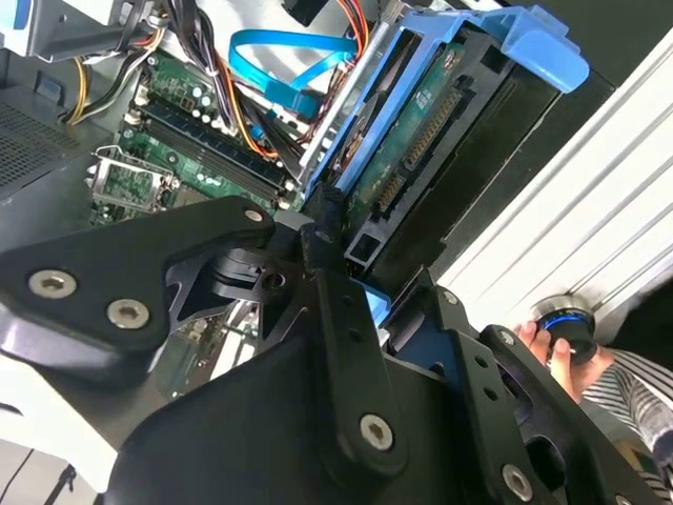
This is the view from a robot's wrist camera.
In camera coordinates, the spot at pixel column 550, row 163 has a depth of 385 mm.
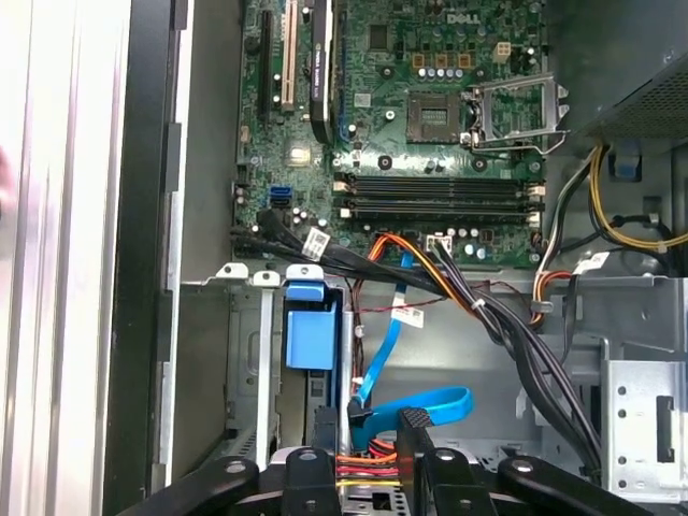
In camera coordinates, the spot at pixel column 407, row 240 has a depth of 309 mm.
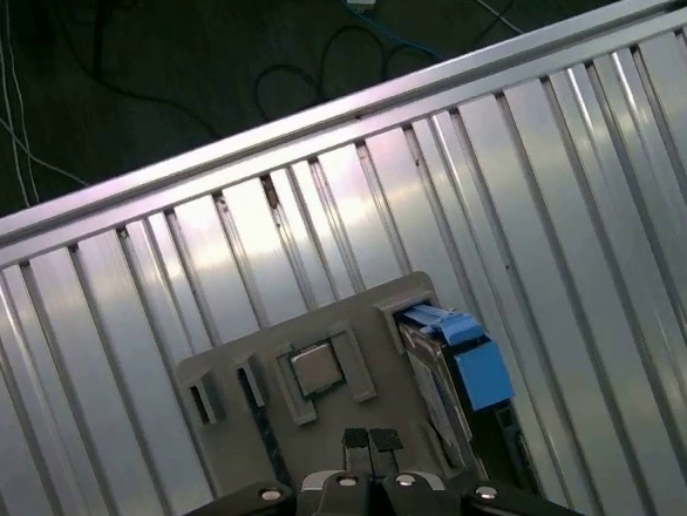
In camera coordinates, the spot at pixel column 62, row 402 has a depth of 353 mm.
